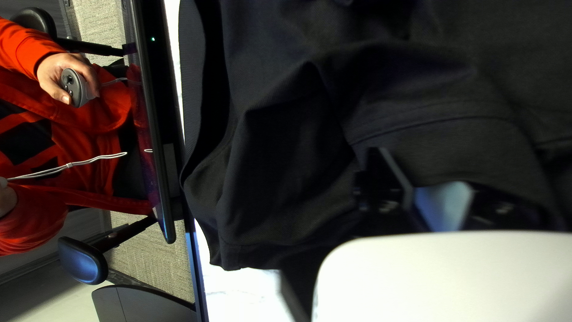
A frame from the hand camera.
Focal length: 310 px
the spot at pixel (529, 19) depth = 6 inches
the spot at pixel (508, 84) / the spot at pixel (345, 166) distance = 4 inches
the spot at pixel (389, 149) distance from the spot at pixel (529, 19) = 4 inches
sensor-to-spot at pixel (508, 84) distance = 6 inches
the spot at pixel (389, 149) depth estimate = 6 inches
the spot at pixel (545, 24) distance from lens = 6 inches
